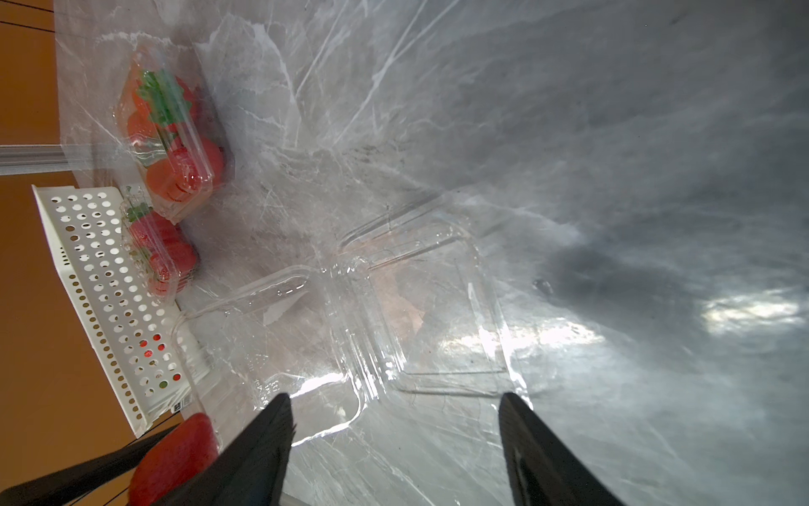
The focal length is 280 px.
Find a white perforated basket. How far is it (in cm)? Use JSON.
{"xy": [127, 322], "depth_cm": 38.1}
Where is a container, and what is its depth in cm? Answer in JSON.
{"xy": [170, 129], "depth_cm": 20.1}
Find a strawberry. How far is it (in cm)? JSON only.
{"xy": [186, 452], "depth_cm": 14.8}
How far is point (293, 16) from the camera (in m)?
0.15
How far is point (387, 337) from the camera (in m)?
0.18
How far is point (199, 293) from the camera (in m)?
0.36
